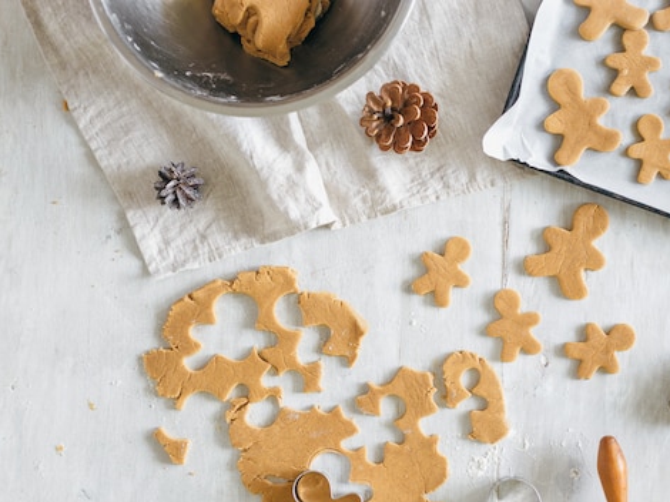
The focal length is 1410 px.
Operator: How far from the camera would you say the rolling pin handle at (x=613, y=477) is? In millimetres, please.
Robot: 1311 millimetres
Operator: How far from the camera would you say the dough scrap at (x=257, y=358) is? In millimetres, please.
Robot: 1368 millimetres
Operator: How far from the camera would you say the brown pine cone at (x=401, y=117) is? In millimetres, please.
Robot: 1328 millimetres
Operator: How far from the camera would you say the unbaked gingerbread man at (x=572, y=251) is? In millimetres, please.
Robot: 1368 millimetres
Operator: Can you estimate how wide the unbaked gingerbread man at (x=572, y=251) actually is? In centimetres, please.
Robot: 6.4 centimetres
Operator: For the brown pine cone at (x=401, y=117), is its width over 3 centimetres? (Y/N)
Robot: Y
